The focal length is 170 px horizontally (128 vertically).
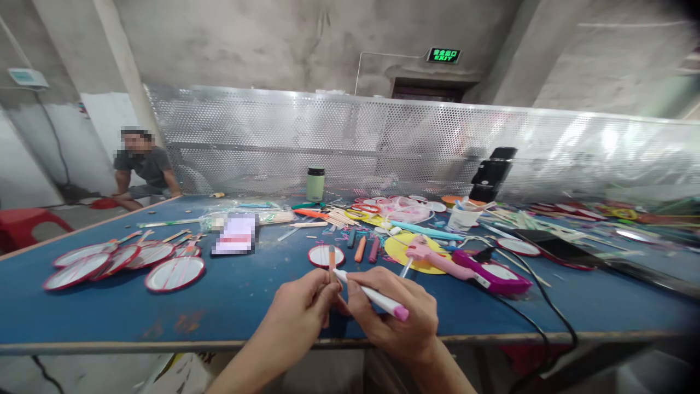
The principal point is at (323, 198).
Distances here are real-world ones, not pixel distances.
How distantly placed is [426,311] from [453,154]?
0.881 metres

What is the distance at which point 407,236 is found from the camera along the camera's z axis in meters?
0.437

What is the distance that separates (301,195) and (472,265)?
2.035 feet

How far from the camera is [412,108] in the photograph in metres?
0.635

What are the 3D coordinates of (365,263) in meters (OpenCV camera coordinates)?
(0.083, 0.171, 0.337)

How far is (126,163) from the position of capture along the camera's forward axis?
167.8 cm

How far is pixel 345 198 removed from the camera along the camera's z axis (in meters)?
0.773

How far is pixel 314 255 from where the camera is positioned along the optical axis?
341 millimetres

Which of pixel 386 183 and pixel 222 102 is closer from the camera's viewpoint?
pixel 222 102

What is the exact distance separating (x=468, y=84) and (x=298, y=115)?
2516mm

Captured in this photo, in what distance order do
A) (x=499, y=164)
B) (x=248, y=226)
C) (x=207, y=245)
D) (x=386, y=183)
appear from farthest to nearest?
(x=386, y=183), (x=499, y=164), (x=248, y=226), (x=207, y=245)

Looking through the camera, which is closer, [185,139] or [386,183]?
[185,139]

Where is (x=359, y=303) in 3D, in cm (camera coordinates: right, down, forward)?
(3.4, 13.5, 16.4)

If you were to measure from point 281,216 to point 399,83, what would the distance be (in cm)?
258.0

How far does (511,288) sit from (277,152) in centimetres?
78.8

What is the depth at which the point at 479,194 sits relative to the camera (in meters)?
0.723

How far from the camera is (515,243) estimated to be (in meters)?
0.428

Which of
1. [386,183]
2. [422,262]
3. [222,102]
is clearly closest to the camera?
[422,262]

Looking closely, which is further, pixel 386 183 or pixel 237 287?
pixel 386 183

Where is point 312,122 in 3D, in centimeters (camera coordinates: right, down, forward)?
(-4.1, -37.7, 64.2)

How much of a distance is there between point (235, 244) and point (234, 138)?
0.523 m

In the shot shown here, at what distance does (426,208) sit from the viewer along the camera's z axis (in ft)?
1.764

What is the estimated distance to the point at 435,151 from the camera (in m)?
0.762
